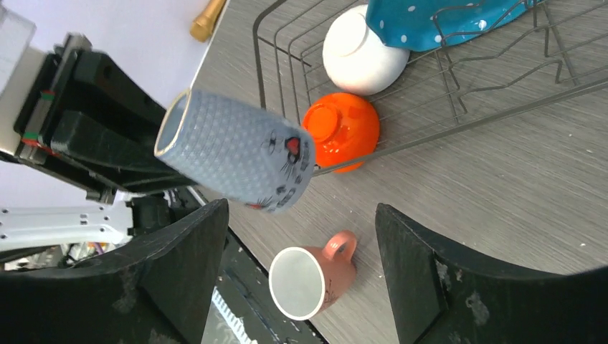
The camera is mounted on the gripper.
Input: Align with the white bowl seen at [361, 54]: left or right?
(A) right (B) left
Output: (A)
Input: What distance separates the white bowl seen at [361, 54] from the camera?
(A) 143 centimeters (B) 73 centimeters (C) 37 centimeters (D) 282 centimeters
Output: (C)
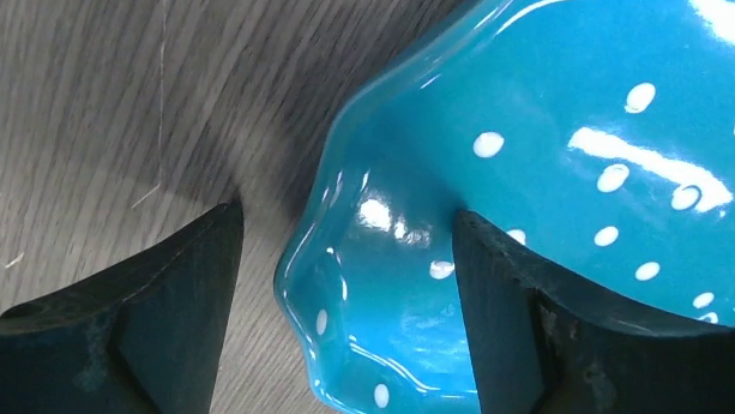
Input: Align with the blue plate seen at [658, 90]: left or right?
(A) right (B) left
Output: (A)
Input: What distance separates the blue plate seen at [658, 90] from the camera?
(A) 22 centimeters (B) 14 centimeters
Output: (B)
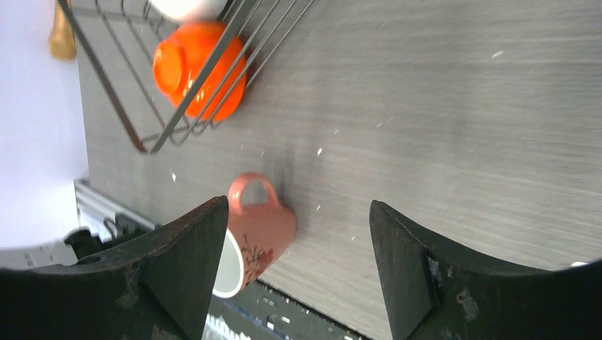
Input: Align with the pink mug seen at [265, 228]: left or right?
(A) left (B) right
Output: (A)
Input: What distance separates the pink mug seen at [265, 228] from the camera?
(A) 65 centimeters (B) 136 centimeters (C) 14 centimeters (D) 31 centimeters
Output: (D)
